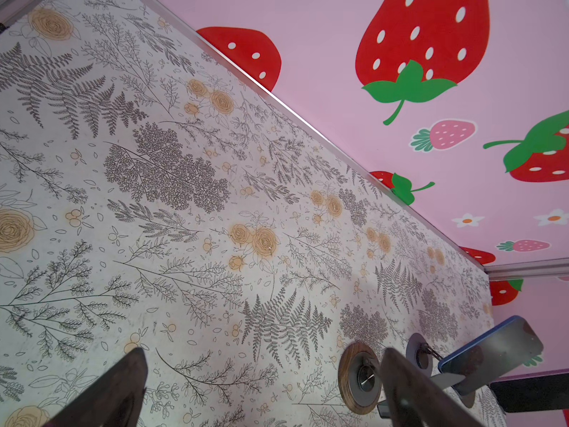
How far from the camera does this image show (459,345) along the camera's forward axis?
0.575 m

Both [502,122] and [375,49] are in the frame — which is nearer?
[375,49]

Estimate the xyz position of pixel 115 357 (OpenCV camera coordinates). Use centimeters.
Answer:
(-17.2, 13.7, 22.4)

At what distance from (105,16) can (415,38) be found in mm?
433

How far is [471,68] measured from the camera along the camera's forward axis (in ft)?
1.271

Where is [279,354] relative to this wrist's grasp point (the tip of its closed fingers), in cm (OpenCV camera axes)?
(0.0, 12.8, 23.2)

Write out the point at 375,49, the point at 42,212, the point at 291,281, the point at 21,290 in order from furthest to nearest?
the point at 375,49
the point at 291,281
the point at 42,212
the point at 21,290

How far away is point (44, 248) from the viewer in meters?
0.216

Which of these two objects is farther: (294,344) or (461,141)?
(461,141)

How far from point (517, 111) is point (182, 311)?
57.7 centimetres

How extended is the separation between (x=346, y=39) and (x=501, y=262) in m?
0.773

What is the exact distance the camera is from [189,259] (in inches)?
11.44

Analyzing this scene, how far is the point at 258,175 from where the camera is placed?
387mm

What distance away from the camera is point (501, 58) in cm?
37.1

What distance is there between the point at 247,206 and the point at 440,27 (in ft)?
1.156

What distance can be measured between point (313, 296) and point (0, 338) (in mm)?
354

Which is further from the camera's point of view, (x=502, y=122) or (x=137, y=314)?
(x=502, y=122)

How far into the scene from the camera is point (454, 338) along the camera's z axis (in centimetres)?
57.2

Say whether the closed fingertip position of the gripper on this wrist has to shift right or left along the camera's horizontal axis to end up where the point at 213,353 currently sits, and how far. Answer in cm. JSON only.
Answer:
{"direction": "left", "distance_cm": 7.8}

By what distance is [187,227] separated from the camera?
300 mm

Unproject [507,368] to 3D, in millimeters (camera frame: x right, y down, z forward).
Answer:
(361, 236, 410)

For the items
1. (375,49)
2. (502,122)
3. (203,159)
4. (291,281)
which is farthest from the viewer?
(502,122)

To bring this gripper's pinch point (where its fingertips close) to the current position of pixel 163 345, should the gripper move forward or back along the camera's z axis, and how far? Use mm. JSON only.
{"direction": "forward", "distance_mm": 158}

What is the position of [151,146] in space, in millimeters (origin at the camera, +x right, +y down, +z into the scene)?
(-175, -82, 303)

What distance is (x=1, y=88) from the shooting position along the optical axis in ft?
0.762

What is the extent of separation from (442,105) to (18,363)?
63.2cm

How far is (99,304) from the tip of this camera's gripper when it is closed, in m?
0.231
